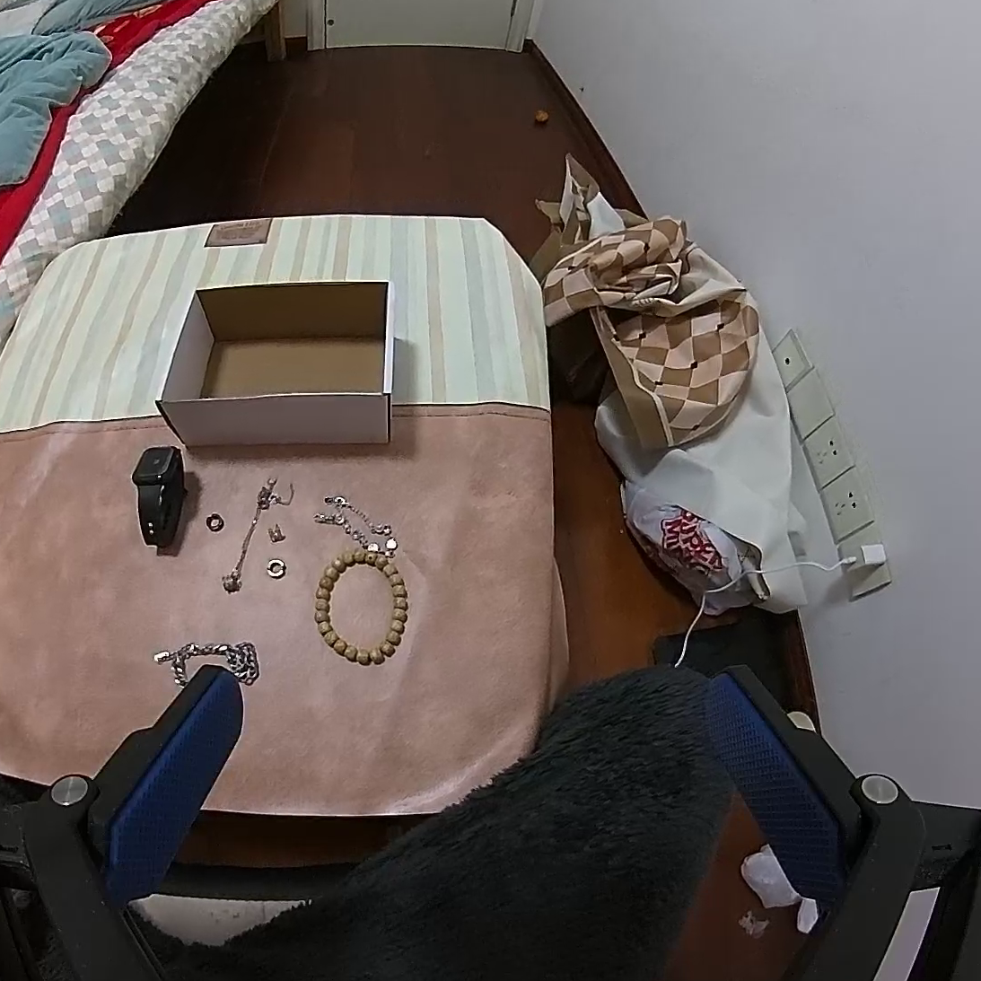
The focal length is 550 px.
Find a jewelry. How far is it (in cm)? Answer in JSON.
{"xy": [345, 560], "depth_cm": 40.3}
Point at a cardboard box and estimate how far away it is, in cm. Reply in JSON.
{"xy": [271, 362], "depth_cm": 46.9}
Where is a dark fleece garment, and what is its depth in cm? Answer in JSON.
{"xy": [535, 905], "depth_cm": 25.2}
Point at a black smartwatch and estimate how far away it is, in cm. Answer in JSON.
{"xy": [162, 467], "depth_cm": 36.6}
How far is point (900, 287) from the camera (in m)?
0.54
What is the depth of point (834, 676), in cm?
74.1
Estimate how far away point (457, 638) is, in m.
0.40
